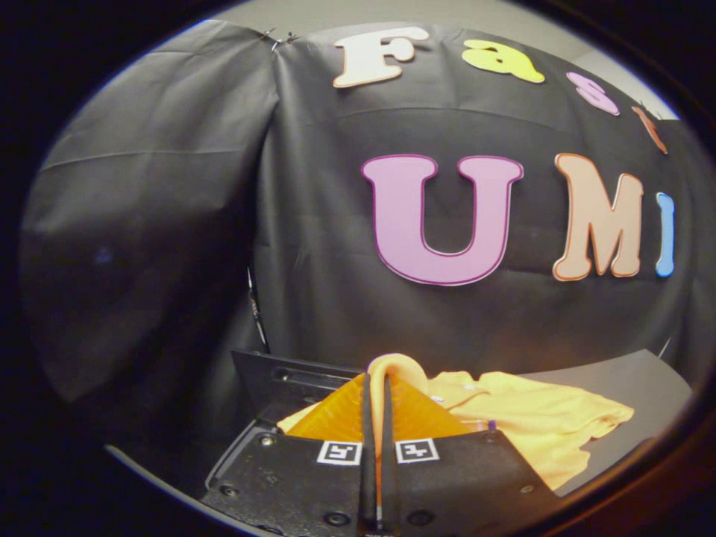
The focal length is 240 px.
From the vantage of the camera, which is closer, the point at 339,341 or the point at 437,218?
the point at 437,218

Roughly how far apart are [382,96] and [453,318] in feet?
1.933

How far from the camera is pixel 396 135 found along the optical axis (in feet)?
1.413

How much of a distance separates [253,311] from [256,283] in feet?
0.246

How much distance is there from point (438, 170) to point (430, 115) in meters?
0.150

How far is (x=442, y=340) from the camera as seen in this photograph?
49.7cm

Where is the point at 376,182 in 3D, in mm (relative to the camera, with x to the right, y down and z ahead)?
(34, -201, 468)

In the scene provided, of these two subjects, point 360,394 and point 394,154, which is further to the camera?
point 394,154

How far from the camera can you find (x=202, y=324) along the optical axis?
1.305ft

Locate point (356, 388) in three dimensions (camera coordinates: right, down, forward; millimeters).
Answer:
(-2, 75, 120)

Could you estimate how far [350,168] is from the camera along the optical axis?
476 millimetres

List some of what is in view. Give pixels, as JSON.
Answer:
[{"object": "yellow garment", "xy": [540, 425]}]

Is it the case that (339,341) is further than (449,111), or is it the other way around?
(339,341)

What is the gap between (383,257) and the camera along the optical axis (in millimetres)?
502

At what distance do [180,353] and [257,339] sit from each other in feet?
0.718

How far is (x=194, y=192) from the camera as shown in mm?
333

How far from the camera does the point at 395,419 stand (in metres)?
0.085

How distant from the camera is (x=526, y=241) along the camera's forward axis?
15.73 inches
